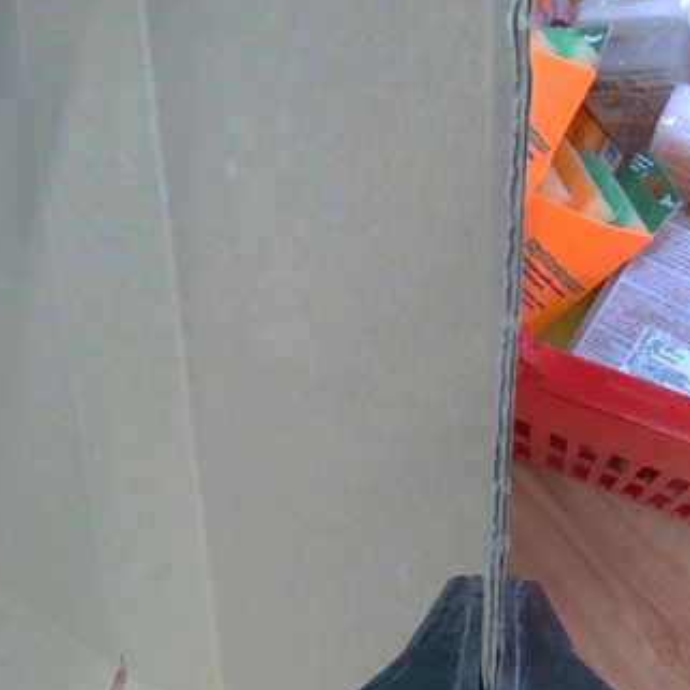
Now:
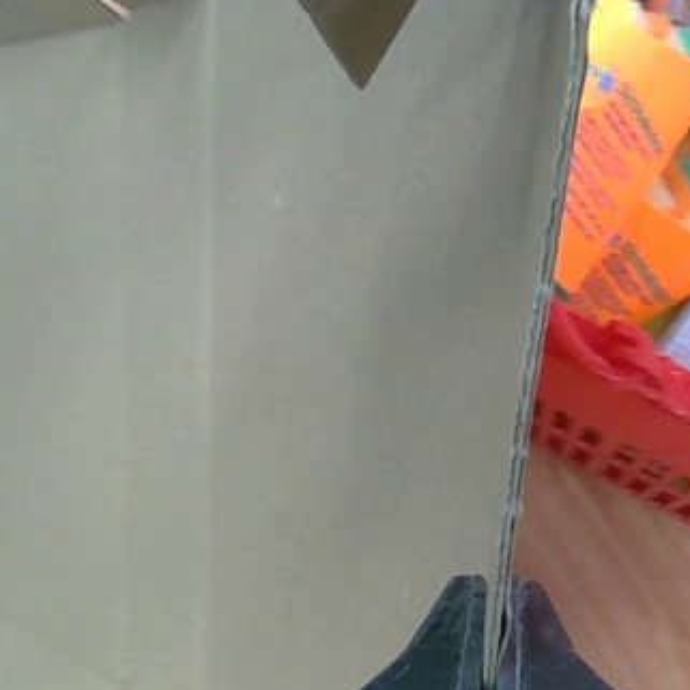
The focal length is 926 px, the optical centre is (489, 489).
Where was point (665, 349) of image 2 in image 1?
[584, 337]
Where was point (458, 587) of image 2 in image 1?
on the gripper
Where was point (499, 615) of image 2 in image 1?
on the gripper
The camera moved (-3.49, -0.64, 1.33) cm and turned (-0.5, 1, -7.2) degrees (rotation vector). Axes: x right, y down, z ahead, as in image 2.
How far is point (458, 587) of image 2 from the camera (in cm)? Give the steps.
Match in image 1: it moves with the camera, so can't triangulate
Estimated depth ≈ 13.8 cm
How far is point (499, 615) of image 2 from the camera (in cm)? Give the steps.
Match in image 1: it moves with the camera, so can't triangulate
Estimated depth ≈ 12.2 cm
